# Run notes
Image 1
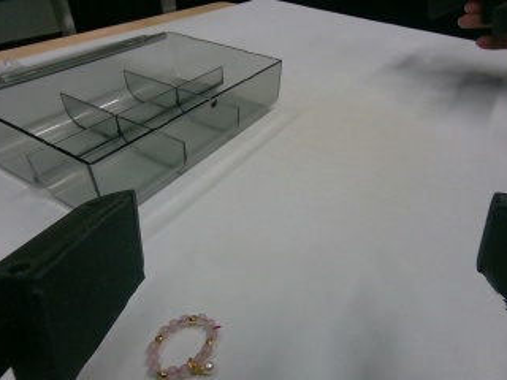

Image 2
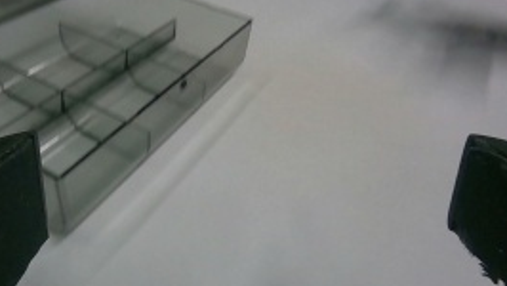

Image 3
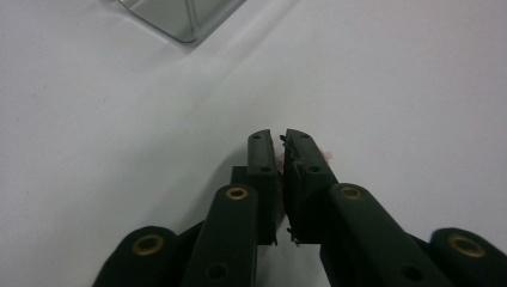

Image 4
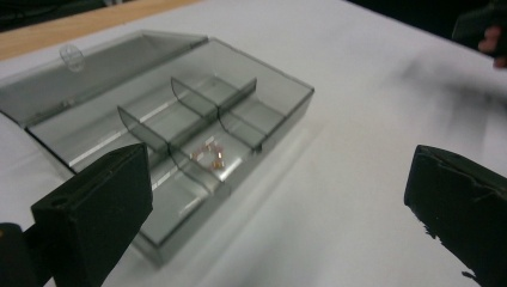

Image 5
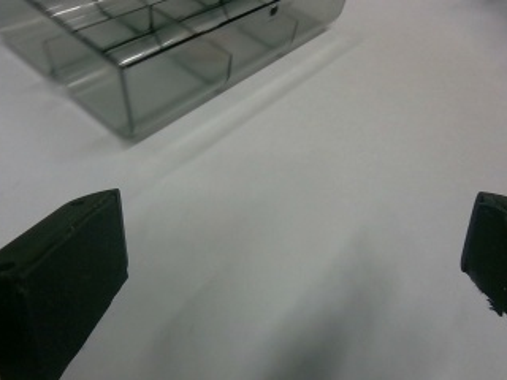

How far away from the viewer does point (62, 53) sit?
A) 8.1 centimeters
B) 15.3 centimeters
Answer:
B) 15.3 centimeters
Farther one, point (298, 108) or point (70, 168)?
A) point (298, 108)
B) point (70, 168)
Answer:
A) point (298, 108)
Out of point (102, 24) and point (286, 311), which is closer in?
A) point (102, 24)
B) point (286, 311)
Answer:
B) point (286, 311)
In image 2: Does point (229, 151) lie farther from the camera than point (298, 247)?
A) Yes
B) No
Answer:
A) Yes
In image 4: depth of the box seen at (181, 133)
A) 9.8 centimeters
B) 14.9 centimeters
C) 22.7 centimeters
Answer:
C) 22.7 centimeters
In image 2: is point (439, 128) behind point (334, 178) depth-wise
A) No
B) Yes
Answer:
B) Yes
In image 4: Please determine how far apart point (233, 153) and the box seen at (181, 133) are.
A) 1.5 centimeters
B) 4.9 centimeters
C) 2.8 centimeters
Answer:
B) 4.9 centimeters
